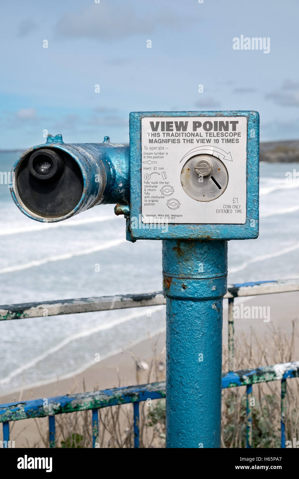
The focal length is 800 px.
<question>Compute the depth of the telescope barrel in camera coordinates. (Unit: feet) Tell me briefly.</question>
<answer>4.1 ft or so.</answer>
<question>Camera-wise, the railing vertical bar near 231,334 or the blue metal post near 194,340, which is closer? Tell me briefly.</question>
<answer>Should be the blue metal post.</answer>
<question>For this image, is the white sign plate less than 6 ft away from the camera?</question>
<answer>Yes.</answer>
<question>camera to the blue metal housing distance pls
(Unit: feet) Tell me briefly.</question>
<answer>4.3 ft or so.</answer>
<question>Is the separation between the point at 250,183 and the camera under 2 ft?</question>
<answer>No.</answer>
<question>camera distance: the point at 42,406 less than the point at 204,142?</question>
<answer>No.</answer>
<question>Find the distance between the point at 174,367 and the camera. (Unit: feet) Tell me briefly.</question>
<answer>Estimated at 4.5 ft.</answer>
